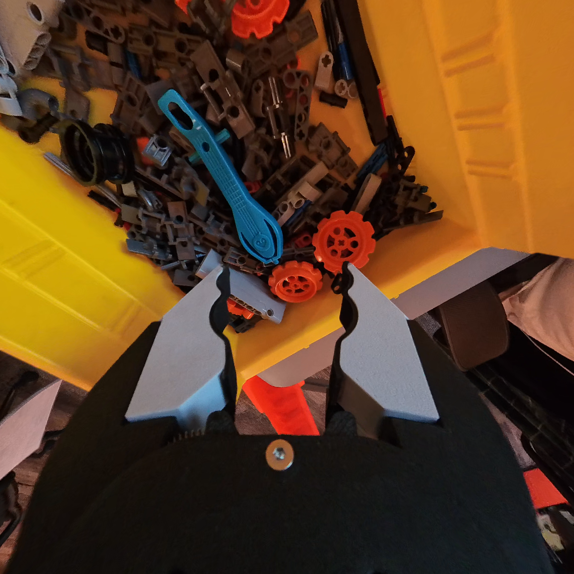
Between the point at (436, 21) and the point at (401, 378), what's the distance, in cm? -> About 13.2 cm.
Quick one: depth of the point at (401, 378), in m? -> About 0.070 m.
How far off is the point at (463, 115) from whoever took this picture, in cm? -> About 10.7 cm.
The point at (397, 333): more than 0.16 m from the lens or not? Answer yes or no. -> No.
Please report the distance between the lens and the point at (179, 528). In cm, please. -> About 4.1 cm.
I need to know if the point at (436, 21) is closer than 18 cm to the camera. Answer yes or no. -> Yes.
